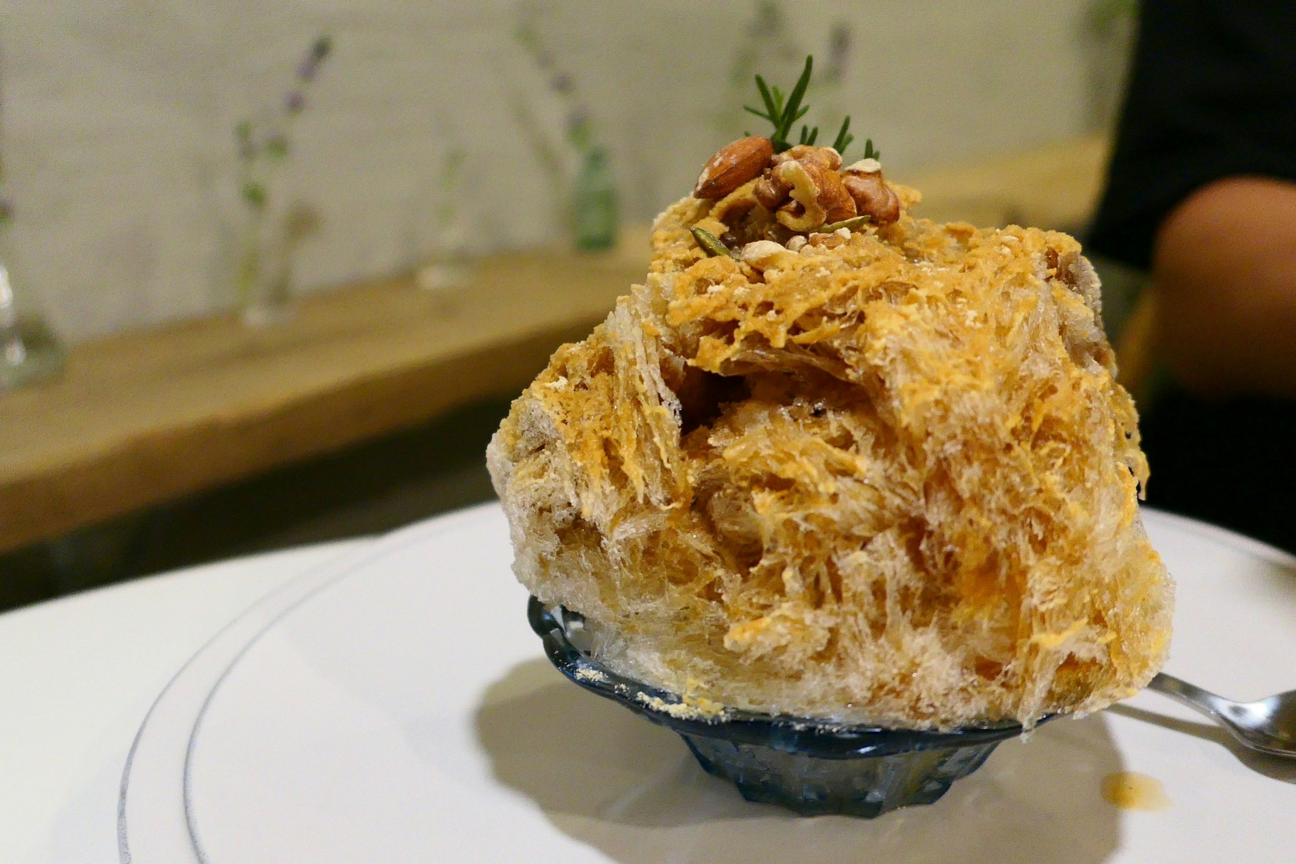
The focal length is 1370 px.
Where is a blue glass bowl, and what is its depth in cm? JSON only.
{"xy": [784, 741], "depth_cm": 29.2}
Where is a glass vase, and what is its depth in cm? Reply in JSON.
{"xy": [270, 255], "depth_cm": 79.3}
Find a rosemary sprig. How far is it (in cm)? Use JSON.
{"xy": [794, 113], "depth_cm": 36.2}
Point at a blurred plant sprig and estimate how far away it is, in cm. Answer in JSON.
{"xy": [276, 127], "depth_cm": 77.4}
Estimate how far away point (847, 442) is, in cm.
29.6
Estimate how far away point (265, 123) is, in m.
0.768
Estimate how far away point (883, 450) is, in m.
0.292
